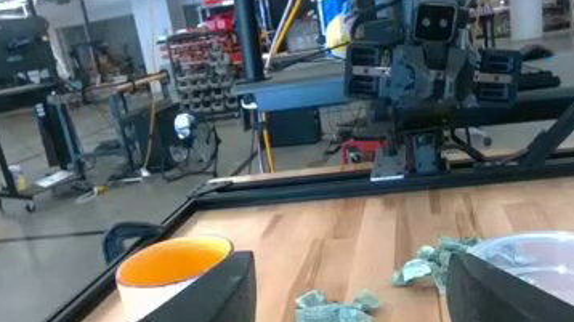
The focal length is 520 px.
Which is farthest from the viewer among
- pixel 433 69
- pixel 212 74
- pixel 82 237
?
pixel 212 74

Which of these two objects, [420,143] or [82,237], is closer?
[420,143]

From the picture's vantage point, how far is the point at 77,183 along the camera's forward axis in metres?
3.756

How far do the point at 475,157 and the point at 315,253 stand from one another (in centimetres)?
29.8

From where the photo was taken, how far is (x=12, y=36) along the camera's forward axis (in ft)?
11.688

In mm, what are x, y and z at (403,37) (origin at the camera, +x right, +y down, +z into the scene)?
(129, -136, 576)

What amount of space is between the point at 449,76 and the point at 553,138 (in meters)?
0.189

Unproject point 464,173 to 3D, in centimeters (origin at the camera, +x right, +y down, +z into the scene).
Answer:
(22.7, 1.7, 65.7)

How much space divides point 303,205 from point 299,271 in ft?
0.546

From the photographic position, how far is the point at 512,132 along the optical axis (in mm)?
777

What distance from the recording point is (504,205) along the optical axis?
1.882 ft

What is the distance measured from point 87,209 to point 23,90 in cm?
100.3

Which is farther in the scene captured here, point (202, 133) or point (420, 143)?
point (202, 133)

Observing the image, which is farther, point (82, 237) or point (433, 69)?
point (82, 237)

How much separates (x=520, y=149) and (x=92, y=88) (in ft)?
12.190

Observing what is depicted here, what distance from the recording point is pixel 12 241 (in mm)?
2985

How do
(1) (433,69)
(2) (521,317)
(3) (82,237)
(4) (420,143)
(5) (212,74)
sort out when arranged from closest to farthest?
1. (2) (521,317)
2. (1) (433,69)
3. (4) (420,143)
4. (3) (82,237)
5. (5) (212,74)

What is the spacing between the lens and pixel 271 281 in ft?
1.685

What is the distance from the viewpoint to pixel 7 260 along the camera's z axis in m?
2.730

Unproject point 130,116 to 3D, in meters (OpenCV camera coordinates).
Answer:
(-1.098, -0.313, 3.716)

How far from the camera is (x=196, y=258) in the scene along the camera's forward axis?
0.398 meters

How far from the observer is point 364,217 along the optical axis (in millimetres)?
613

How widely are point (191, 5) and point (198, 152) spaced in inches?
50.05
